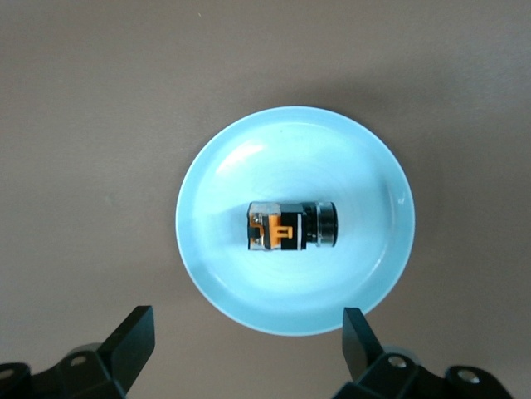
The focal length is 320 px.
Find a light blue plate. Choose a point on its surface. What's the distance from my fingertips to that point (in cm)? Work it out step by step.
Where the fingertips would meet: at (247, 324), depth ≈ 16.4 cm
Light blue plate: at (286, 153), depth ≈ 25.1 cm
Ahead = object depth − fingertip depth = 25.1 − 16.4 = 8.7 cm
Right of the fingertips ≈ 2.5 cm
Down from the fingertips ≈ -10.1 cm
Total distance = √(ahead² + right² + down²) = √(8.7² + 2.5² + (-10.1)²) = 13.6 cm
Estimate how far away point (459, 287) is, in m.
0.273
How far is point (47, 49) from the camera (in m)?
0.249
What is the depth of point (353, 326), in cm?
13.2
